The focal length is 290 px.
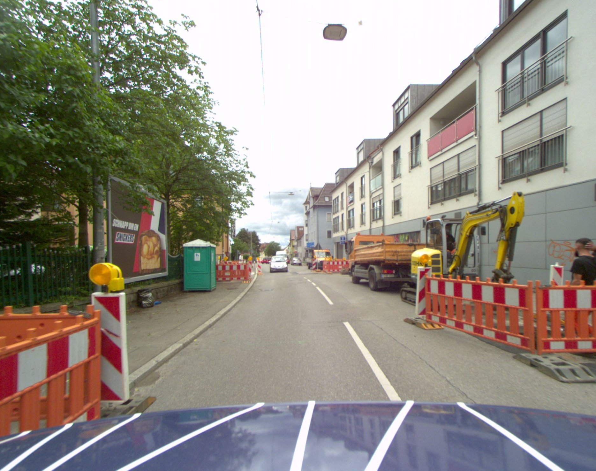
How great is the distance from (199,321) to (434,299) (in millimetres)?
5484

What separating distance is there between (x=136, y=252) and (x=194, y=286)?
3641 mm

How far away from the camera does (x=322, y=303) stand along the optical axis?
944cm

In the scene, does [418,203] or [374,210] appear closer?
[418,203]

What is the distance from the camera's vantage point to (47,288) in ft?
18.4

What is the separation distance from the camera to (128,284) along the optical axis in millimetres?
8217

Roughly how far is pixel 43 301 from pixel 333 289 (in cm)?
981

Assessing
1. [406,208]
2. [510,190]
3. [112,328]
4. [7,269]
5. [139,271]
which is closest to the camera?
[112,328]

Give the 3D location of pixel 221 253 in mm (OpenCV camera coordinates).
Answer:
(-6587, 1645, 25630)

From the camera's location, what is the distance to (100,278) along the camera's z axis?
6.49m

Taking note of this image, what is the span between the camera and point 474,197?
43.8 feet

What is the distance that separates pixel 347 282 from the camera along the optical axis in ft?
54.5

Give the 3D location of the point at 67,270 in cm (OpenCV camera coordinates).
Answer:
(-480, 76, 632)

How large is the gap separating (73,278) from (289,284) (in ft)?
35.7

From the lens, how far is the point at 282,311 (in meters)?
8.51

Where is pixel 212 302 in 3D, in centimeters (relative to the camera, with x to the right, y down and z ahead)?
(-292, 233, 1001)

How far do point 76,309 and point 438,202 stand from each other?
16492mm

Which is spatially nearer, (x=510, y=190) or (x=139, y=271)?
(x=139, y=271)

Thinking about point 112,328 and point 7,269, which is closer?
point 112,328

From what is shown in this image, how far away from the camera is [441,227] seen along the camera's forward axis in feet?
25.7

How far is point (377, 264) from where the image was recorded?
12519 millimetres

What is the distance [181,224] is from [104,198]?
723 cm

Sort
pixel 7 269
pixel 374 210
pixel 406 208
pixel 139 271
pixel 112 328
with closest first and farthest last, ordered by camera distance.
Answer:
pixel 112 328 → pixel 7 269 → pixel 139 271 → pixel 406 208 → pixel 374 210
